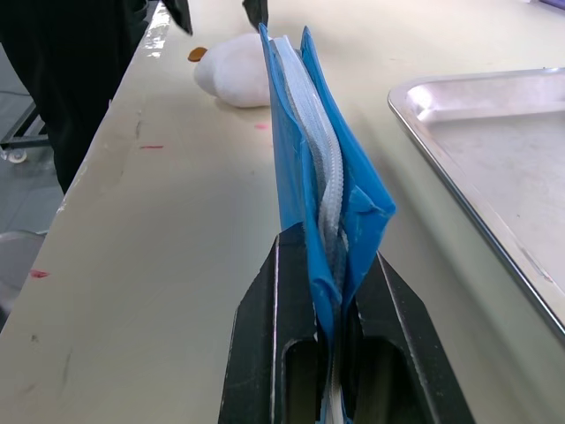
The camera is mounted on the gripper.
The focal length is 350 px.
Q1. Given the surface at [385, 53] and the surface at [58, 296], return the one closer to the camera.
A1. surface at [58, 296]

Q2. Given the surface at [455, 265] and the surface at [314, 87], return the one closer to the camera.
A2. surface at [314, 87]

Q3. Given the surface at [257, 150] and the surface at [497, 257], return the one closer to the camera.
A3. surface at [497, 257]

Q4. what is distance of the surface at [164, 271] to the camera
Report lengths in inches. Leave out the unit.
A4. 6.4

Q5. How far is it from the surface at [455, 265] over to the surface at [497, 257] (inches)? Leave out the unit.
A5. 0.9

